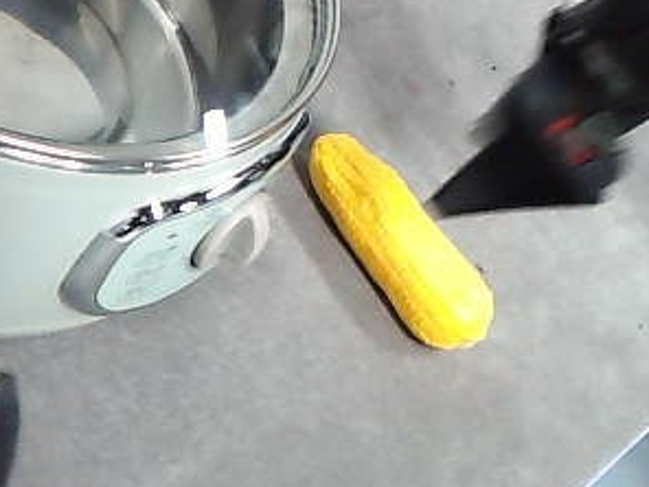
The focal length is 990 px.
Q: Is the spot at pixel (196, 402) nearer to the camera than the spot at pixel (538, 428), or the other way round?
[a] the spot at pixel (196, 402)
[b] the spot at pixel (538, 428)
A: a
Q: If you stretched a string from the spot at pixel (205, 345) straight to the spot at pixel (86, 323), how long would it be?
[a] 115 millimetres
[b] 55 millimetres
A: b
Q: Taking the spot at pixel (150, 126) as the closer one, how much farther is the spot at pixel (472, 231)?
[a] 460 millimetres
[b] 133 millimetres
[c] 247 millimetres
A: b
Q: how far between the spot at pixel (358, 343) and the spot at pixel (538, 428)
[a] 73 millimetres
[b] 112 millimetres
A: b
Q: How far off is the spot at pixel (472, 231) from the spot at pixel (150, 126)?
[a] 134 millimetres
[b] 219 millimetres
A: b
Q: Verify: the spot at pixel (86, 323) has smaller depth from the camera than the spot at pixel (358, 343).
[a] No
[b] Yes
A: b
Q: Check whether the distance from the camera to the spot at pixel (205, 345) exceeds 1100 millimetres.
[a] Yes
[b] No
A: b
